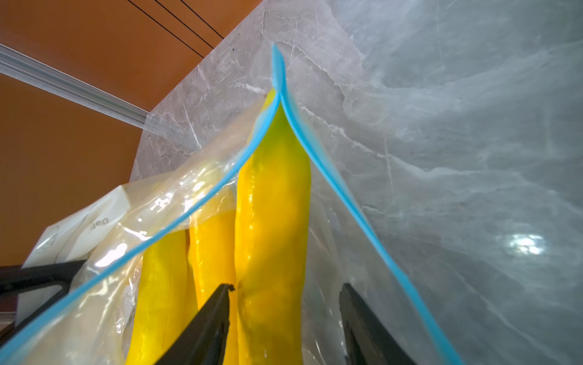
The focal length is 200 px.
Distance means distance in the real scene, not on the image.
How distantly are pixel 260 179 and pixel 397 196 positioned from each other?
8.9 cm

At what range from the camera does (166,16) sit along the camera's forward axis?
381mm

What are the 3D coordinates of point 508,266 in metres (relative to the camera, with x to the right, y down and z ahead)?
(0.102, 0.037, 0.093)

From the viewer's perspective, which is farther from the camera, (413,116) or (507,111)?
(413,116)

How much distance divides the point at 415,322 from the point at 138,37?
0.592m

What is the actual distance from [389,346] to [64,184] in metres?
0.727

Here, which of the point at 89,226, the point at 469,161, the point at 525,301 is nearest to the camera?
the point at 525,301

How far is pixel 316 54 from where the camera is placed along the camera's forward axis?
21.1cm

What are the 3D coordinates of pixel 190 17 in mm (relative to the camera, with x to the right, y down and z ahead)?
(-177, -280, 382)

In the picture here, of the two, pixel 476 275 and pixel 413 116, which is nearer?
pixel 476 275

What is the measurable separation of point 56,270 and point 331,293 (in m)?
0.172

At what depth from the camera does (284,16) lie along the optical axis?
0.885ft

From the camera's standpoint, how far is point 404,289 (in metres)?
0.113

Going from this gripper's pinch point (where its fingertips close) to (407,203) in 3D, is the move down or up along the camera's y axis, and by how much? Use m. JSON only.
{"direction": "up", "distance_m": 0.036}

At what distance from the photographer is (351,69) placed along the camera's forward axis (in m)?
0.177

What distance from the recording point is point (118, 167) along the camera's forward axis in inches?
23.30

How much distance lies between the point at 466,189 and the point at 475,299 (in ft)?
0.163

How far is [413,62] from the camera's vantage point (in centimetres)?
14.4

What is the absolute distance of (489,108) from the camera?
0.364ft

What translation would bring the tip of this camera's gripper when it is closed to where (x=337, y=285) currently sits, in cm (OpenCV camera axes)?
(3.5, 1.7, 4.3)

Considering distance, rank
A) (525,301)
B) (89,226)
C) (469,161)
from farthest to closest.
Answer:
(89,226)
(469,161)
(525,301)

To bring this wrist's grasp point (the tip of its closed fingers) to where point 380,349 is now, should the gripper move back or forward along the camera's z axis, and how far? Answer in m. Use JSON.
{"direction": "back", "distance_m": 0.035}

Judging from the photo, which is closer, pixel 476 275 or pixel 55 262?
pixel 476 275

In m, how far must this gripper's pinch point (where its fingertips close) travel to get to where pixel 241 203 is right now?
0.046

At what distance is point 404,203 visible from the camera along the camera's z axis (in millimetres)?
126

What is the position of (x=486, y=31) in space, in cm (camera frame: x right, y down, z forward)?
(12.0, -8.1, 12.1)

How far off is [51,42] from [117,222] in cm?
57.1
